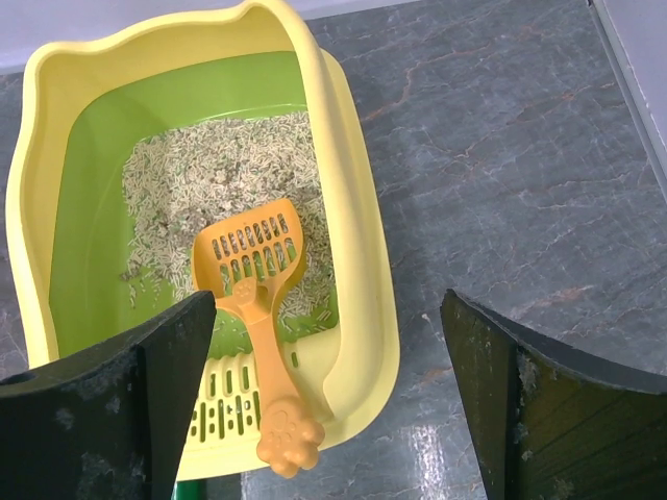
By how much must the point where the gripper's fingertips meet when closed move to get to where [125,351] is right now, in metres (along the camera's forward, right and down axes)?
(-0.058, -0.044, 0.005)

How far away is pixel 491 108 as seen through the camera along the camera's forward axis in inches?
16.62

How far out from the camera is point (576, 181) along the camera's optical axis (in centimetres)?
38.5

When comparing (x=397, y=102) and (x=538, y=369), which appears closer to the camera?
(x=538, y=369)

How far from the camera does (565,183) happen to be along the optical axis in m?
0.386

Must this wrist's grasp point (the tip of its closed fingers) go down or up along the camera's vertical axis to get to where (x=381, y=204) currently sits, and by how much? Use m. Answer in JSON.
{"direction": "up", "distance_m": 0.064}

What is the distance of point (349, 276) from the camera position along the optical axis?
26.9cm

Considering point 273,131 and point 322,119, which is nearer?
point 322,119

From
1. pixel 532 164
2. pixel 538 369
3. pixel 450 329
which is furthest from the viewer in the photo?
pixel 532 164

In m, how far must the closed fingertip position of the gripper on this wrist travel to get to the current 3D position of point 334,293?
0.229

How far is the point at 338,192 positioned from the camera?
273mm

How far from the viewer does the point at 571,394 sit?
72 mm

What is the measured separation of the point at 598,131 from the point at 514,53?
125mm

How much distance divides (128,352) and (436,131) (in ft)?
1.292

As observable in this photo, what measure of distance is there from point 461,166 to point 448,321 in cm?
29.7

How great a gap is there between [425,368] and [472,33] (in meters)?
0.371

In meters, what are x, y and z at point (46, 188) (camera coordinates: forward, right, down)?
(0.325, -0.230, -0.050)

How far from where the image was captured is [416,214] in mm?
396

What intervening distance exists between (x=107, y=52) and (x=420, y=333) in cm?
35.4

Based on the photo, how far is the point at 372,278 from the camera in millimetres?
282

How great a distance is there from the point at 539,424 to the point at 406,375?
277mm

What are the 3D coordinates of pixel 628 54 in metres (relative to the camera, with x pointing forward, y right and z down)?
(0.428, 0.316, -0.208)

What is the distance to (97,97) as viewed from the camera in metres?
0.370

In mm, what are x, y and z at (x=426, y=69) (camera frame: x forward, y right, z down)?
(449, 105, -201)

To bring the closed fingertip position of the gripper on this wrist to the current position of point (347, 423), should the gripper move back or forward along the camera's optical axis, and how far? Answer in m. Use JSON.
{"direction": "forward", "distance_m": 0.110}

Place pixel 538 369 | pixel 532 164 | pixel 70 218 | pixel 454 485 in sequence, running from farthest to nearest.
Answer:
pixel 532 164
pixel 70 218
pixel 454 485
pixel 538 369

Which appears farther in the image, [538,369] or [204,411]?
[204,411]
